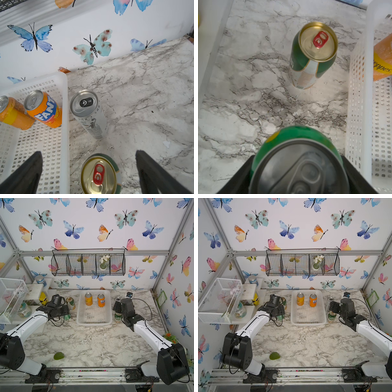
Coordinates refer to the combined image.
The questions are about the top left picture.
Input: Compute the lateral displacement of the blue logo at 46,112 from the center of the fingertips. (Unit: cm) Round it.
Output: 10 centimeters left, roughly.
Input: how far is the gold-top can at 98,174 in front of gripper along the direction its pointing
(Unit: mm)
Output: About 33 millimeters along the axis.
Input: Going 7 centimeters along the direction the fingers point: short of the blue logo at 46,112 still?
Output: Yep
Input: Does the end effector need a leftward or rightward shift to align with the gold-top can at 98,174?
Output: right
